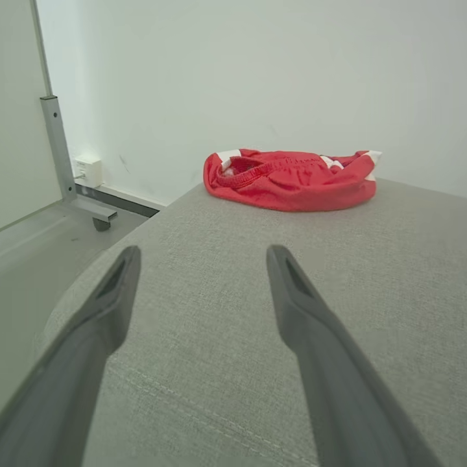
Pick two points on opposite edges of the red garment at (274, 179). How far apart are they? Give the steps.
Actual size ≈ 23.0 cm
Opposite edges: (203, 179), (375, 181)
Size in pixels = √((375 - 203)² + (181 - 179)²) = 172 px
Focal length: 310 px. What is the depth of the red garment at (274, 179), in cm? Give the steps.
Distance = focal length · actual size / size in pixels = 310 · 23.0 / 172 = 41.5 cm
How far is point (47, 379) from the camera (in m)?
0.06
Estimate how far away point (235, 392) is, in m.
0.22
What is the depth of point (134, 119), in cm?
90.4
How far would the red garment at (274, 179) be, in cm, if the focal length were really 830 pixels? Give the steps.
Distance = focal length · actual size / size in pixels = 830 · 23.0 / 172 = 111.0 cm
